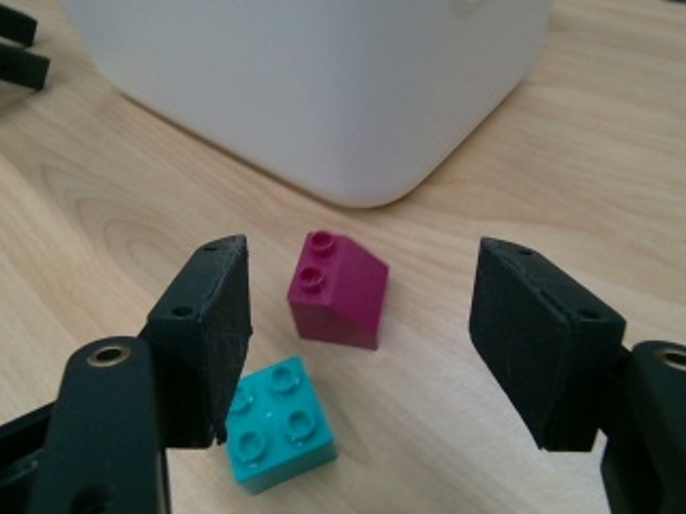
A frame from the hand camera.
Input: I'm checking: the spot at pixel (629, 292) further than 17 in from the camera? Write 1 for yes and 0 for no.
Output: 0
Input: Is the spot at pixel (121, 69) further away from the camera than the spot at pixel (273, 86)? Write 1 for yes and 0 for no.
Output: 1
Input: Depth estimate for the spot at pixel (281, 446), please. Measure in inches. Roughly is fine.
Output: 6 in
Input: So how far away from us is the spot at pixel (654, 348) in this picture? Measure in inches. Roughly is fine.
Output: 3 in
